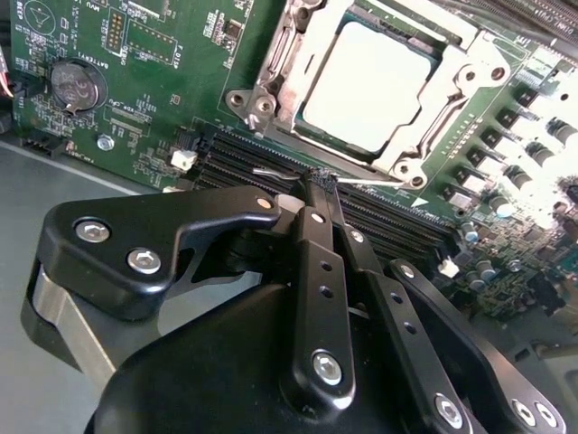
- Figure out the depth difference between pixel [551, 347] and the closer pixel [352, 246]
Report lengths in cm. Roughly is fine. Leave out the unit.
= 7
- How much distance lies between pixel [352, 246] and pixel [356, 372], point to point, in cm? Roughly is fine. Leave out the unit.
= 5
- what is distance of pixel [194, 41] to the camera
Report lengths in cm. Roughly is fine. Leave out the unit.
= 15
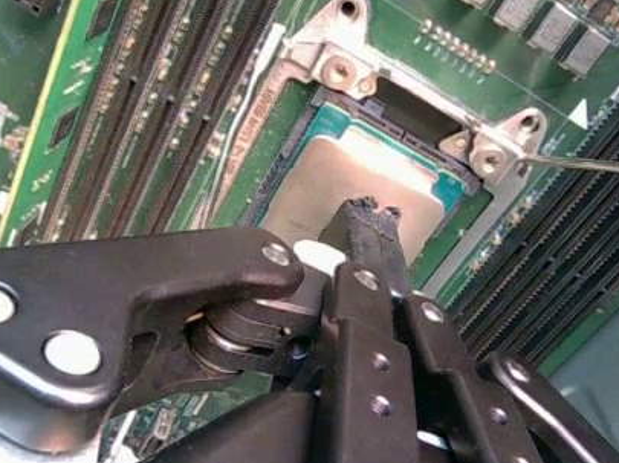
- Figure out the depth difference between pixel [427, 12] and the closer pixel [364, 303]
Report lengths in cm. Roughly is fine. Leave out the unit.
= 4
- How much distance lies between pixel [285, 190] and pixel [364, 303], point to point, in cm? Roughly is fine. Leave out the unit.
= 6
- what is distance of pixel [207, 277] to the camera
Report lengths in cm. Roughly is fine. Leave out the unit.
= 9
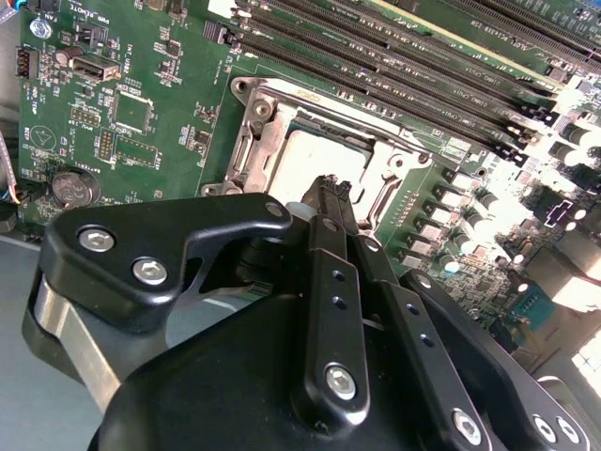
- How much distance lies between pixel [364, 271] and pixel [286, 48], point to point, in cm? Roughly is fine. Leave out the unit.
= 10
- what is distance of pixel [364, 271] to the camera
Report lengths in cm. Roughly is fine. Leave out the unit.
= 11
